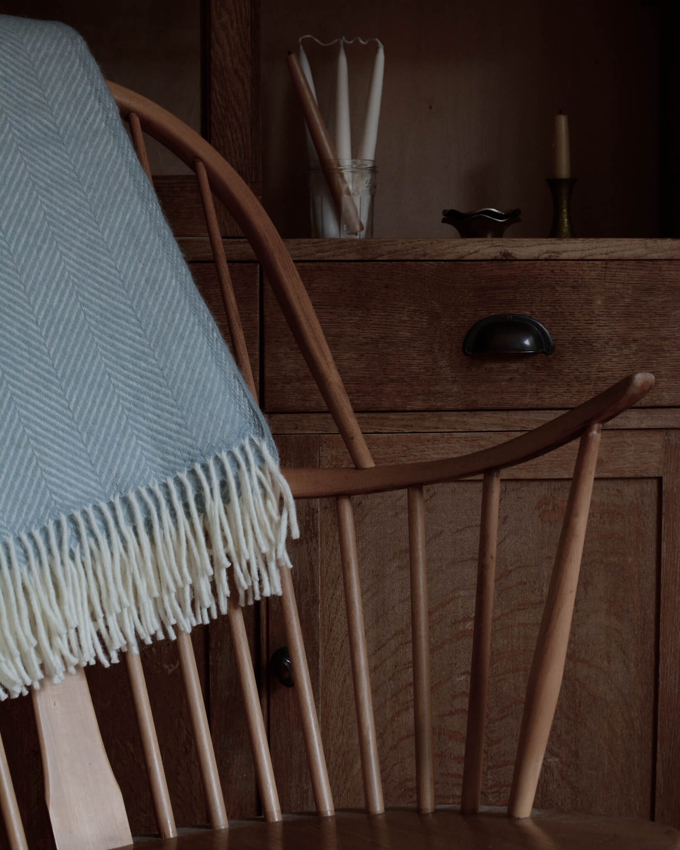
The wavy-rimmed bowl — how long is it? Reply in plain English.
Around 0.1 m long.
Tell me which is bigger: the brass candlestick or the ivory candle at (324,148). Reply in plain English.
It'd be the ivory candle.
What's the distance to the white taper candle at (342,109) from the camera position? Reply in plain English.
Somewhere near 1.6 m.
